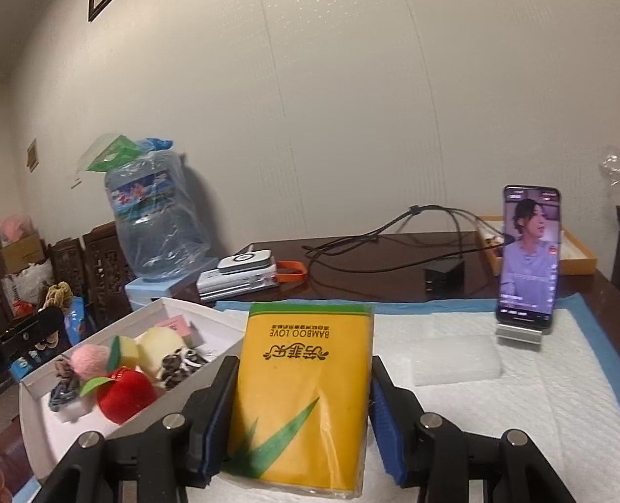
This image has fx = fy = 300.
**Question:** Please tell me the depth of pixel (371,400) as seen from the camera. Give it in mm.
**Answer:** 95 mm

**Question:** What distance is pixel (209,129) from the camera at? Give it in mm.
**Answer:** 877 mm

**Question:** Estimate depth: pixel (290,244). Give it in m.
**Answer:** 0.816 m

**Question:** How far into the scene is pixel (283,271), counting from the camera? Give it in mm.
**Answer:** 593 mm

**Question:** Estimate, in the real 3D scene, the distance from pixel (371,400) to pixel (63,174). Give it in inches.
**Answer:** 79.1 in

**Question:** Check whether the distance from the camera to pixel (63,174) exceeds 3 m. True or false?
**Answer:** false

